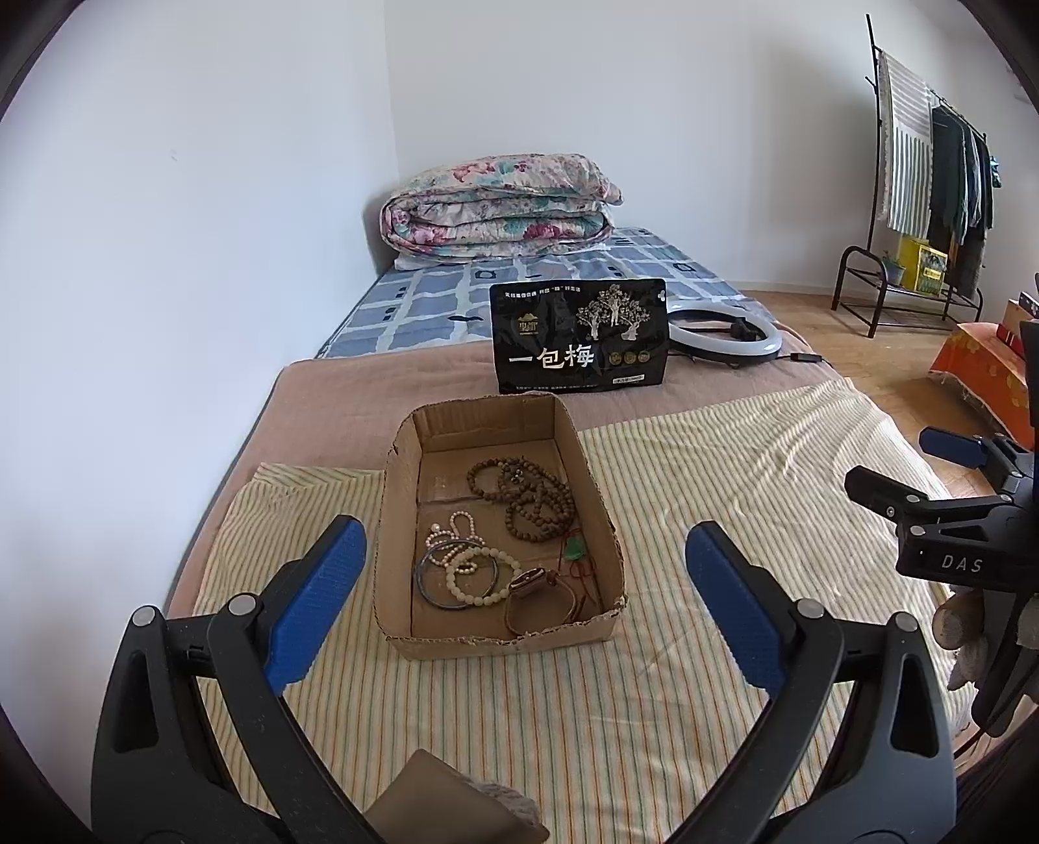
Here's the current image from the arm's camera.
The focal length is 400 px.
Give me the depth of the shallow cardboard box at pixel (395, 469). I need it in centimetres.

36.9 centimetres

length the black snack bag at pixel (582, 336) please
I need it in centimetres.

23.7 centimetres

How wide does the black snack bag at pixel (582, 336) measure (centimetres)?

15.0 centimetres

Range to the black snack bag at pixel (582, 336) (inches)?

20.3 inches

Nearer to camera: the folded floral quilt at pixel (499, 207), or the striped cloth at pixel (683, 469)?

the striped cloth

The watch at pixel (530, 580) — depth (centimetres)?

28.7 centimetres

